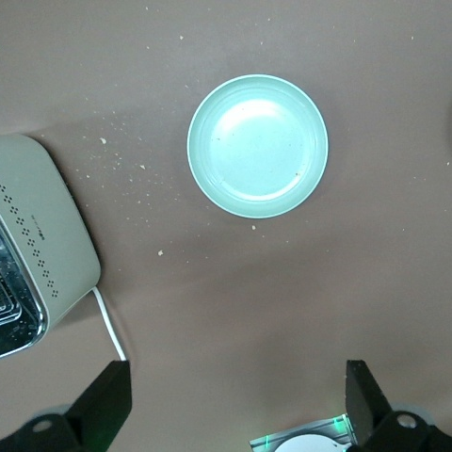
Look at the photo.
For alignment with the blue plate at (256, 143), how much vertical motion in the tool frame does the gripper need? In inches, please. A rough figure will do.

up by 6 inches

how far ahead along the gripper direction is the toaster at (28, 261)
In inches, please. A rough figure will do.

~9 inches

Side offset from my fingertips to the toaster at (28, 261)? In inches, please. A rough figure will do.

left by 10 inches

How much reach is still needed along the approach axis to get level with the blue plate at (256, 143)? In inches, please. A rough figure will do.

~15 inches

